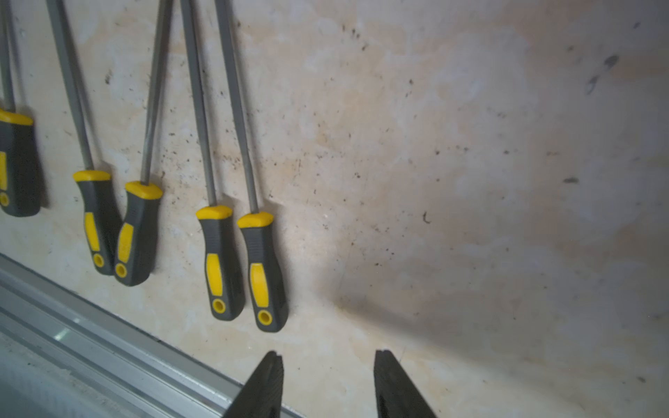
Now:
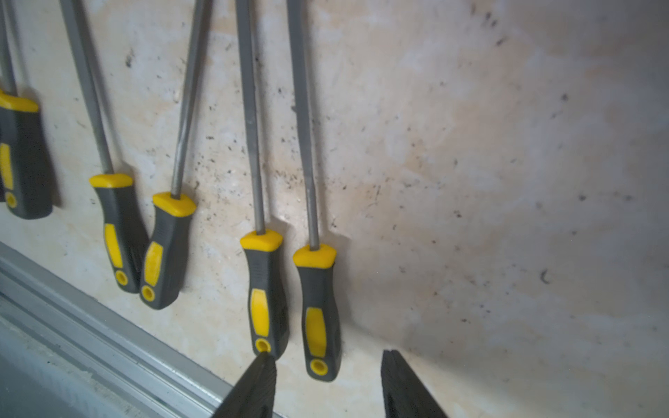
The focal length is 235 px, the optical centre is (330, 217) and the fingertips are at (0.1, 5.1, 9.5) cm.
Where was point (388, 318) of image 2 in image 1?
[320, 271]
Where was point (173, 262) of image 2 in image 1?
[143, 240]
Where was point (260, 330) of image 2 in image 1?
[216, 290]
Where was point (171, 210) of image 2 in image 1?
[140, 193]
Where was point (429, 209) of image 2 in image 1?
[337, 174]
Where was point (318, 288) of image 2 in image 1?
[259, 246]
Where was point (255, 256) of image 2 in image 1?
[209, 225]
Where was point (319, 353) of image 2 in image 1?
[263, 303]
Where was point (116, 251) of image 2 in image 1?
[94, 236]
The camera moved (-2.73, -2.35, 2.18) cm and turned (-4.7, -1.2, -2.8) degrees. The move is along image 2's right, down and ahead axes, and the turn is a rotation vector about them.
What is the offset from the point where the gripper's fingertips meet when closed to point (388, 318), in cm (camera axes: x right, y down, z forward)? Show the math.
Match in image 1: (320, 271)
Lens distortion: small
With the camera's turn undone = (320, 271) rotated by (4.7, 1.2, 2.8) degrees = (323, 251)
Parallax in y = 251 - 318 = -67 px
Pixels from centre = 251 - 217 = 34 px
Depth = (focal length * move down - pixels from centre * move ahead) / parallax = (235 * (-2.35) - 34 * 2.18) / (-67) = (-552.25 - 74.12) / (-67) = -626.37 / (-67) = 9.3 cm
Right of the camera: about 2.3 cm
Down from the camera: about 3.7 cm
From the fingertips = (right, down, depth) - fingertips = (2.3, 3.7, 9.3) - (0.1, 5.1, 9.5) = (2.2, -1.4, -0.2) cm
Would closing now pinch that exact spot? maybe
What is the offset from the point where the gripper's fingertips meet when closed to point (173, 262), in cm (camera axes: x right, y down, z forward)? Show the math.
Match in image 1: (143, 240)
Lens distortion: small
With the camera's turn undone = (143, 240) rotated by (4.7, 1.2, 2.8) degrees = (151, 212)
Parallax in y = 212 - 262 = -50 px
Pixels from centre = 212 - 217 = -5 px
Depth = (focal length * move down - pixels from centre * move ahead) / parallax = (235 * (-2.35) - (-5) * 2.18) / (-50) = (-552.25 - (-10.9)) / (-50) = -541.35 / (-50) = 10.8 cm
Right of the camera: about -7.2 cm
Down from the camera: about 1.9 cm
From the fingertips = (right, down, depth) - fingertips = (-7.2, 1.9, 10.8) - (0.1, 5.1, 9.5) = (-7.3, -3.2, 1.3) cm
Would closing now pinch that exact spot? no
